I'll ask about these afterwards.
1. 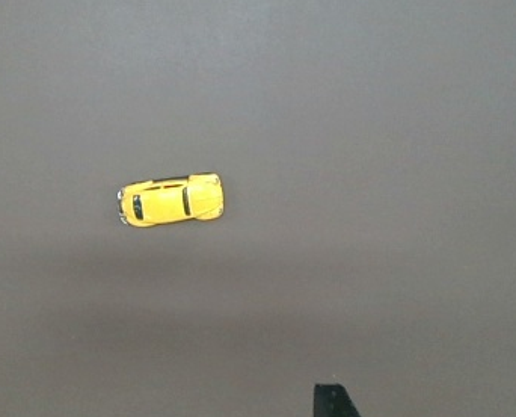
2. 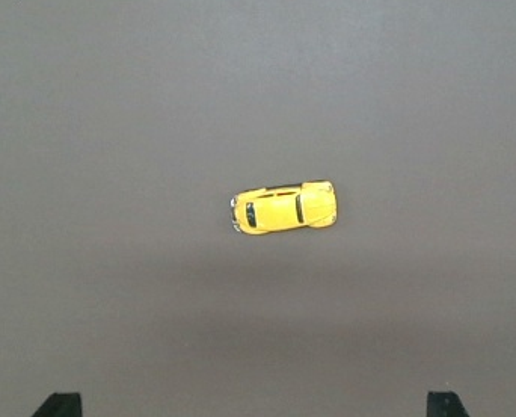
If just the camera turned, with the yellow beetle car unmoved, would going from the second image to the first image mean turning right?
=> yes
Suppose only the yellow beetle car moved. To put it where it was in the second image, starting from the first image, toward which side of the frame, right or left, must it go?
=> right
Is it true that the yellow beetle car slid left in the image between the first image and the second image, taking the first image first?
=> no
